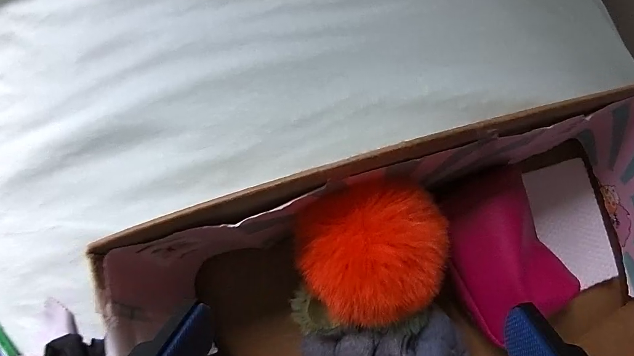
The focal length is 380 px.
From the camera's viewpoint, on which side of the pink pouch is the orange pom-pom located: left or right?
Left.
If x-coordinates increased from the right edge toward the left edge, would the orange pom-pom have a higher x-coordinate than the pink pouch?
Yes.
